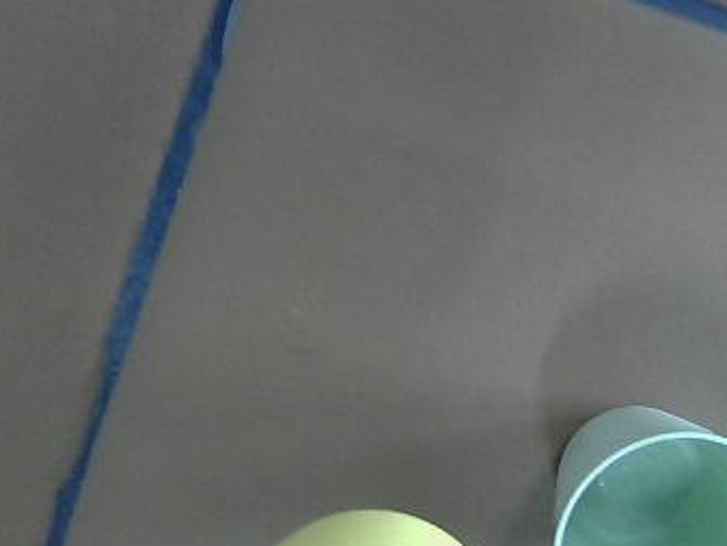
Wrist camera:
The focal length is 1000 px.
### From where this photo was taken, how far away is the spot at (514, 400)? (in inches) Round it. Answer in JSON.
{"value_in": 15}

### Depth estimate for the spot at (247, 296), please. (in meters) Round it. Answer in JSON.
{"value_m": 0.39}

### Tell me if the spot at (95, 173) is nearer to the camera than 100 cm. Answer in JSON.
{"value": true}

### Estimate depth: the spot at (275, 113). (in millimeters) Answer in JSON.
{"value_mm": 379}

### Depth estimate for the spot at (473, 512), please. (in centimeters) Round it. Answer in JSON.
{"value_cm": 39}

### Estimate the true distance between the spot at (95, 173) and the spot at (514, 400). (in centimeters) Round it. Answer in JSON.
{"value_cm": 18}

